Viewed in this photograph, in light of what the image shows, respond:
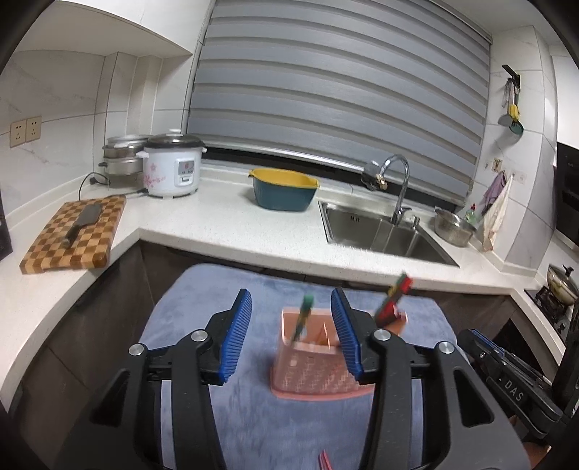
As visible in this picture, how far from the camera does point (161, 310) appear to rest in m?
0.39

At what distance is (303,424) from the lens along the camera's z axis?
9.25 inches

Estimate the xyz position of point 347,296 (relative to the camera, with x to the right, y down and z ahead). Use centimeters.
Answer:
(14.6, 15.6, 53.4)

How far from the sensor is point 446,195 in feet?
3.53

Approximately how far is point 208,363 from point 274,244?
0.53 m

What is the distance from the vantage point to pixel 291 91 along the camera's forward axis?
893 mm

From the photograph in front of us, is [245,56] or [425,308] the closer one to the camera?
[425,308]

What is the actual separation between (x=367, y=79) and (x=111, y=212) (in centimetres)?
119.5

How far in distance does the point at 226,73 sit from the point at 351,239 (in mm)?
1036

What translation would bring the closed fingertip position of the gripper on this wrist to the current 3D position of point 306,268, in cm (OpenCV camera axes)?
(4.3, 5.2, 43.5)

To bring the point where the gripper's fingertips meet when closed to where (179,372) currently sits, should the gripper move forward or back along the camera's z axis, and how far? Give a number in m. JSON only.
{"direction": "back", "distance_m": 0.070}

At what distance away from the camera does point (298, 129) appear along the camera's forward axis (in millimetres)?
979

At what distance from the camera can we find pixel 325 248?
0.63 m

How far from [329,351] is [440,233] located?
1.05 meters

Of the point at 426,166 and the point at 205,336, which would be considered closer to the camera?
the point at 205,336

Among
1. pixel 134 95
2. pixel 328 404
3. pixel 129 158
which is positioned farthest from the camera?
pixel 134 95

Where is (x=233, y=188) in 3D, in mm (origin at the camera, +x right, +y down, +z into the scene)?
(-256, -209, 975)

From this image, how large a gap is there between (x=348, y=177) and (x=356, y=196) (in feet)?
0.39

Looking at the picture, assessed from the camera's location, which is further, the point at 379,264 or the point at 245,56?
the point at 245,56

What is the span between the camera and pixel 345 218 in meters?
1.03

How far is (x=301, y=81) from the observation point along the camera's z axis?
86.8cm

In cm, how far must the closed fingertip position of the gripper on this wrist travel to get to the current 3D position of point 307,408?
26.4

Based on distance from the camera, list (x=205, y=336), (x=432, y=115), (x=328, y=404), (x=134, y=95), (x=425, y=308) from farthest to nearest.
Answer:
(x=432, y=115), (x=134, y=95), (x=425, y=308), (x=328, y=404), (x=205, y=336)

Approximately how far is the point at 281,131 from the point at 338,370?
3.297ft

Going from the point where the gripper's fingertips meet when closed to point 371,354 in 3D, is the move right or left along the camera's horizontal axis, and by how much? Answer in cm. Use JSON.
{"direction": "right", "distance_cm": 3.2}

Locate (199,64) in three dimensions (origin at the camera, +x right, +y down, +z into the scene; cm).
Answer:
(-46.0, -86.7, 81.6)

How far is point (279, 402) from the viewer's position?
0.27m
